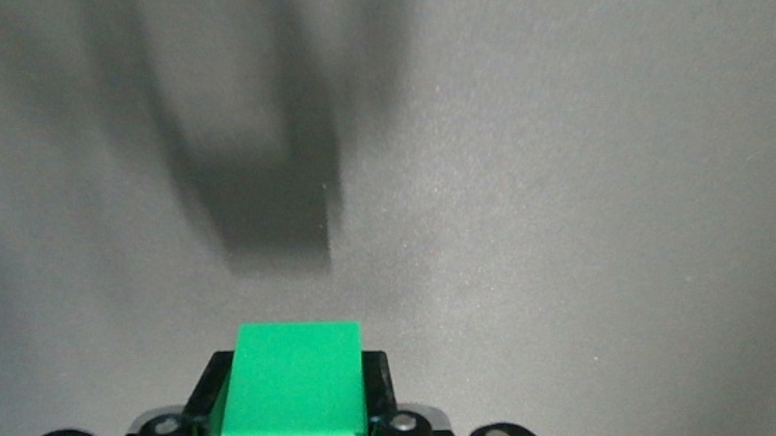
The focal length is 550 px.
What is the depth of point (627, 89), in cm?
15.7
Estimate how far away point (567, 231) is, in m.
0.18
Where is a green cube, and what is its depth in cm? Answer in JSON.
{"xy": [294, 429], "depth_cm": 12.6}
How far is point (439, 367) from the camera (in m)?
0.22
